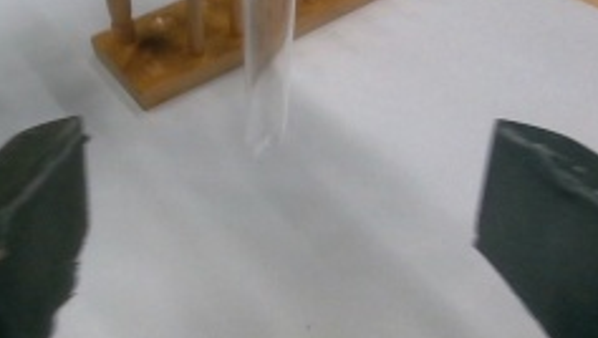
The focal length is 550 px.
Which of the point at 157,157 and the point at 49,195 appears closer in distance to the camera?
the point at 49,195

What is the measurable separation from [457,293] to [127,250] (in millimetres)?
148

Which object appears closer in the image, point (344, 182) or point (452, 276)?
point (452, 276)

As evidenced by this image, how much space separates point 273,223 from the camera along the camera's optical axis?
26.7cm

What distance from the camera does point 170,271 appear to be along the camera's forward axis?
24.6 centimetres

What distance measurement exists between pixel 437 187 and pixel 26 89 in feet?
0.800

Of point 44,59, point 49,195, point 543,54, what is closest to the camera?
point 49,195

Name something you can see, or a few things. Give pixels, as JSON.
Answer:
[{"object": "tube", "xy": [268, 11]}]

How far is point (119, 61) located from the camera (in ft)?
1.036

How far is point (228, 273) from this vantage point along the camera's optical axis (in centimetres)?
24.8

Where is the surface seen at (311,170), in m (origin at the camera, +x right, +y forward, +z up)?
(0.006, 0.291, 0.000)

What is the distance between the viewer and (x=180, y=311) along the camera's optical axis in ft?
0.771

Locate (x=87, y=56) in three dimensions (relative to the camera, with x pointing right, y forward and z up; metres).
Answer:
(-0.138, 0.339, 0.073)

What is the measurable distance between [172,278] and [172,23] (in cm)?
17.6

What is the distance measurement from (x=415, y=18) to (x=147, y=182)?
0.221 m

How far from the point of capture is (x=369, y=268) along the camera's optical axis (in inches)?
10.07

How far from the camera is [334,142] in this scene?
30.4 centimetres

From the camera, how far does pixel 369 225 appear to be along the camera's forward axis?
0.271 meters
